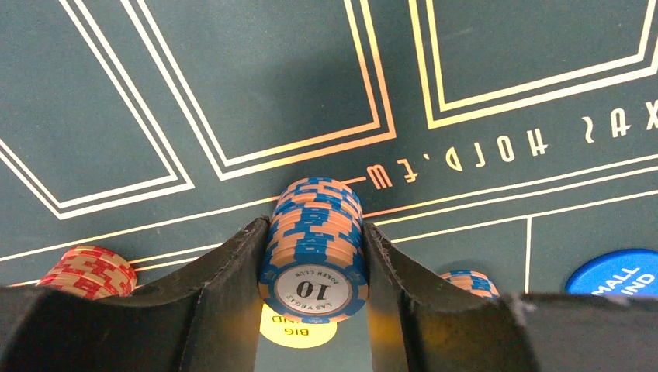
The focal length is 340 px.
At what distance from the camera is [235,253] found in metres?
0.10

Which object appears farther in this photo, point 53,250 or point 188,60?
point 53,250

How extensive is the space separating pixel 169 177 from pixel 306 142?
65 mm

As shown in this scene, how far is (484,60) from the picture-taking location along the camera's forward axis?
4.57 inches

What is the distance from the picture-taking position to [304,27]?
0.11 m

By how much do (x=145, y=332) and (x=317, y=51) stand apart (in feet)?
0.33

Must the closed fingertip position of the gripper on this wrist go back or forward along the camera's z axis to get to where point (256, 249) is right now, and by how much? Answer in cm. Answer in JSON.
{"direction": "back", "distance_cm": 3.3}

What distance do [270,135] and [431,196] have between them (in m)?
0.07

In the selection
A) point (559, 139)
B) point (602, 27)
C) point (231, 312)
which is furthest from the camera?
point (559, 139)

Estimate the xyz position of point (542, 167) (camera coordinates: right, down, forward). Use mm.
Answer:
(90, -9, 138)

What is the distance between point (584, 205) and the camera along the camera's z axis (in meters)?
0.15

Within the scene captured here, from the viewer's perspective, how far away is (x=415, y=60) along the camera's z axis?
117 mm

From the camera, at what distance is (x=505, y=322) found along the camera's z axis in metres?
0.04

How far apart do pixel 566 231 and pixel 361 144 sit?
108 mm

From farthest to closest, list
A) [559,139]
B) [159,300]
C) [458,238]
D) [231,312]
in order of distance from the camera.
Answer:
[458,238] → [559,139] → [231,312] → [159,300]

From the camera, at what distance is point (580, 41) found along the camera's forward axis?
111 millimetres

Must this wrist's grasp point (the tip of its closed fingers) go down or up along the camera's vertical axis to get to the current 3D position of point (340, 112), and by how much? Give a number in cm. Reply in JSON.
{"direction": "up", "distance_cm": 4.7}

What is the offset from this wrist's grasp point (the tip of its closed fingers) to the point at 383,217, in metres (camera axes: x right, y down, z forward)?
(0.032, -0.004, 0.008)

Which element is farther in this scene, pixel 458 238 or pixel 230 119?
pixel 458 238

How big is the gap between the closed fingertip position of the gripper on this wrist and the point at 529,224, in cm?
10.0

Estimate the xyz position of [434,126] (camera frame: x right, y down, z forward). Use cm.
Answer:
(4.2, -2.5, 13.1)

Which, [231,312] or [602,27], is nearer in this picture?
[231,312]

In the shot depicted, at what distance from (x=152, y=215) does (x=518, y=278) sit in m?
0.19

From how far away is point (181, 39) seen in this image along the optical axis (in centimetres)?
11.7

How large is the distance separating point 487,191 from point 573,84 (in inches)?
1.98

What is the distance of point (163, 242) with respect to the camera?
17.4 centimetres

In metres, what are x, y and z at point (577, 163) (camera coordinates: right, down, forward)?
(0.103, -0.011, 0.137)
